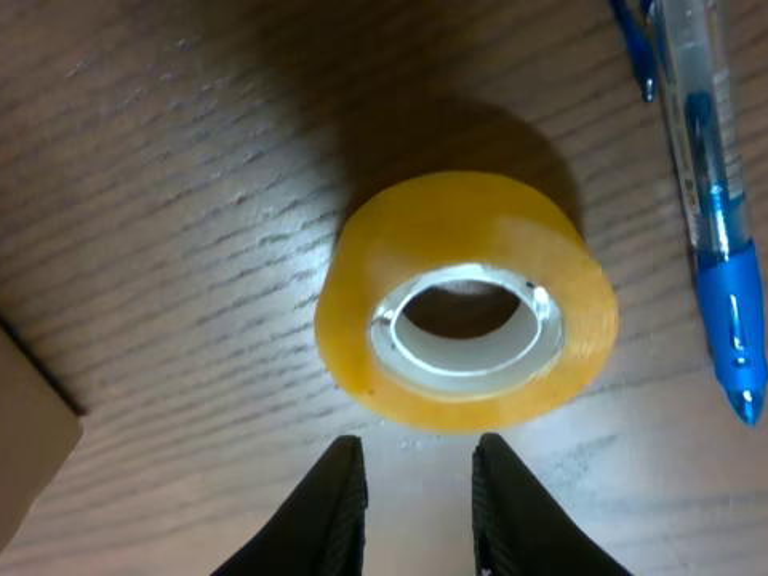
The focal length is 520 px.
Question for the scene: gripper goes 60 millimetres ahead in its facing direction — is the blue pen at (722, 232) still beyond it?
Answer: No
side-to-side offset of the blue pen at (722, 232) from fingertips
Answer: Roughly 5.9 centimetres right for the blue pen at (722, 232).
